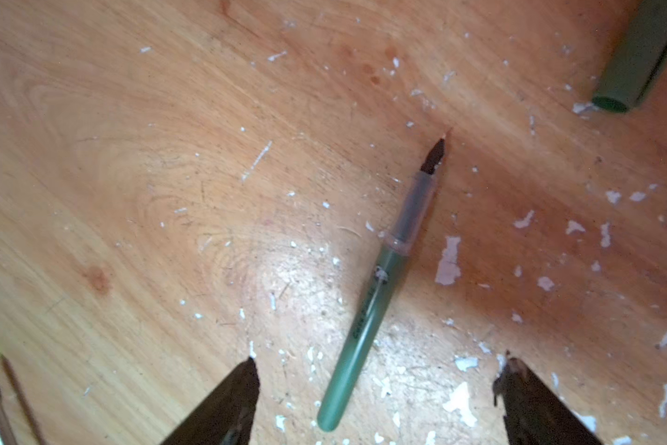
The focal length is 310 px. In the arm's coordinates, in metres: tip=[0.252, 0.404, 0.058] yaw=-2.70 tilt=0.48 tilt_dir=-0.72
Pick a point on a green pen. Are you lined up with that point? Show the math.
Green pen: at (401, 237)
Going straight down, the gripper lands at: (396, 319)
Error right in the image ~ 0.004 m
Error up in the image ~ 0.035 m
Image right, in the arm's axes = (cos(yaw), sin(yaw)) = (cos(-2.70), sin(-2.70)) = (-0.904, -0.427)
Image up, in the arm's axes = (-sin(yaw), cos(yaw)) = (0.427, -0.904)
Move = error right * image right + error up * image up = 0.004 * (-0.904, -0.427) + 0.035 * (0.427, -0.904) = (0.011, -0.033) m
New position = tip + move = (0.252, 0.404) + (0.011, -0.033) = (0.263, 0.371) m
Length of the move = sqrt(0.011**2 + (-0.033)**2) = 0.035 m
Lined up (within 0.02 m)? 0.035 >= 0.02, so no
